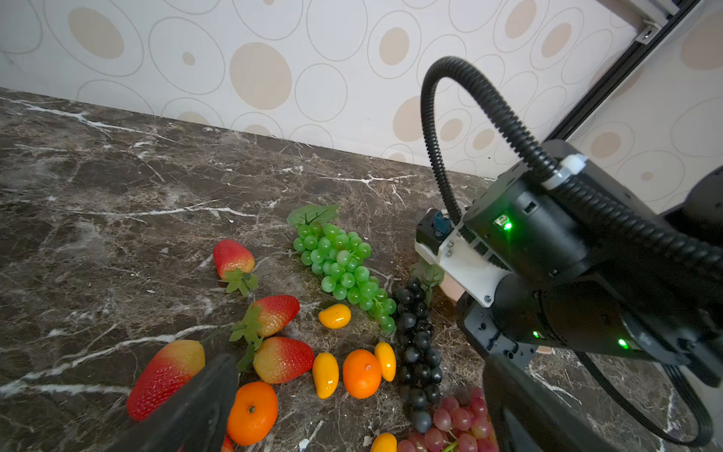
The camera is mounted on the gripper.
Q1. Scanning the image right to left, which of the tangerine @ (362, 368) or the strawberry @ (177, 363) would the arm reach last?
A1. the strawberry

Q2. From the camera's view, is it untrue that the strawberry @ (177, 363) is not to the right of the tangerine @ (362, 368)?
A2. no

